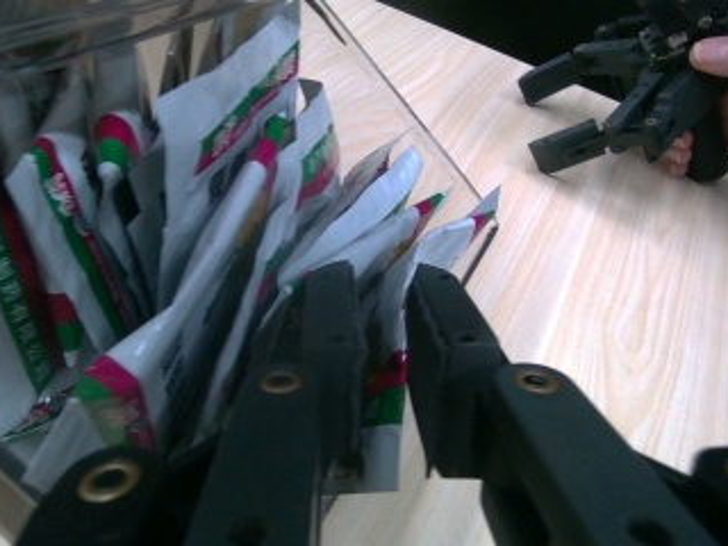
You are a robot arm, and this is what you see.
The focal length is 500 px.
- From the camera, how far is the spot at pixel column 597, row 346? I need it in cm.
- 23.6 cm.
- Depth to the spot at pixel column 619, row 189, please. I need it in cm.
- 33.7 cm.
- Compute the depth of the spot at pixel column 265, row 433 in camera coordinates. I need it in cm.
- 5.9 cm.
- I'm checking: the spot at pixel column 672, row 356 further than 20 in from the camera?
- No.
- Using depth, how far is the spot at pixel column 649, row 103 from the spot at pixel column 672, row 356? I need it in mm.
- 151 mm.
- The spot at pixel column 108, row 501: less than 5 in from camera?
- Yes.
